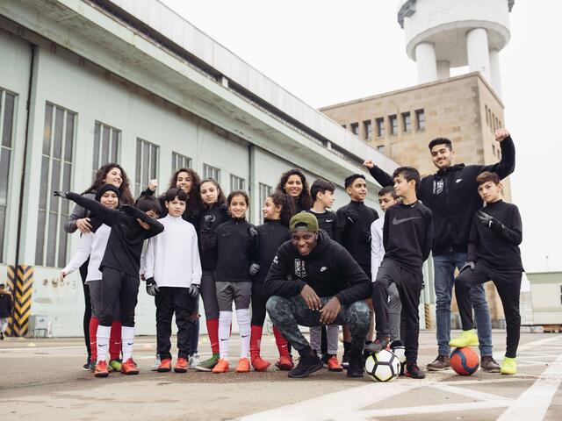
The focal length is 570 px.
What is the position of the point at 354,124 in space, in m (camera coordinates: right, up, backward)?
(6.65, 7.85, -52.00)

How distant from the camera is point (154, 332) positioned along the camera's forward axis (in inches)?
750

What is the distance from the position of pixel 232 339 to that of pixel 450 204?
10211mm

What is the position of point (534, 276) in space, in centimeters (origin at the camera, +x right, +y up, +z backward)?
(1357, -355, -3070)

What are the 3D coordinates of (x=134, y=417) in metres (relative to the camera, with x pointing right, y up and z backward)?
(-0.69, -0.98, -2.70)

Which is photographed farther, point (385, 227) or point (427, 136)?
point (427, 136)

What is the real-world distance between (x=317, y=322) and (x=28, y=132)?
13.4 meters

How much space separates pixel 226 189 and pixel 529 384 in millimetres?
19853

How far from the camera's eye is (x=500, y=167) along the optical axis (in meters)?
5.57

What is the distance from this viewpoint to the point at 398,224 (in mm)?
5070

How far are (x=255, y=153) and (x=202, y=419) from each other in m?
23.5

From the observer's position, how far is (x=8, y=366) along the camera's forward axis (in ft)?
19.3

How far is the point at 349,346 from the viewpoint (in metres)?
5.72

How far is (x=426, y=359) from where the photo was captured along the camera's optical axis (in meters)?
7.06

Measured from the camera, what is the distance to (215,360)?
5535 mm

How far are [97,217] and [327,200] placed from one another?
2323mm

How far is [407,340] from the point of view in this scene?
4848 mm

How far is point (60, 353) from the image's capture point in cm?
841

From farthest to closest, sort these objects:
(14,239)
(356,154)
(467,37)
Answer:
1. (467,37)
2. (356,154)
3. (14,239)

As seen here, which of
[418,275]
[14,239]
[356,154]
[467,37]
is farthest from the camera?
[467,37]

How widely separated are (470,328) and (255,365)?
199cm

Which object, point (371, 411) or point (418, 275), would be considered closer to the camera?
point (371, 411)

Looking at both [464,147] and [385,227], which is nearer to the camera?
[385,227]
